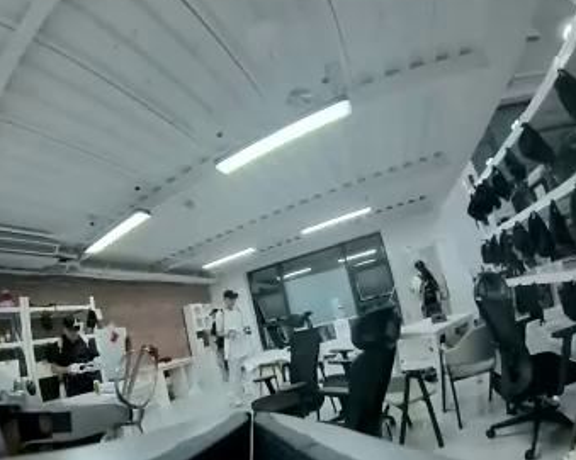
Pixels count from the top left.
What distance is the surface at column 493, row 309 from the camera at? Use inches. I'd estimate 53.1 in.
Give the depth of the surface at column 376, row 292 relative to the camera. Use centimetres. That's 429.1 cm.
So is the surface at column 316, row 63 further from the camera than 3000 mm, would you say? no
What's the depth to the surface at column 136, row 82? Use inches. I'd say 63.0 in.
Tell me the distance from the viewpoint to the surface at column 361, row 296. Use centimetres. Maybe 430.9 cm.
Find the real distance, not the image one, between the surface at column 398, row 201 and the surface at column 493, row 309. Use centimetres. Roughly 341.2 cm.
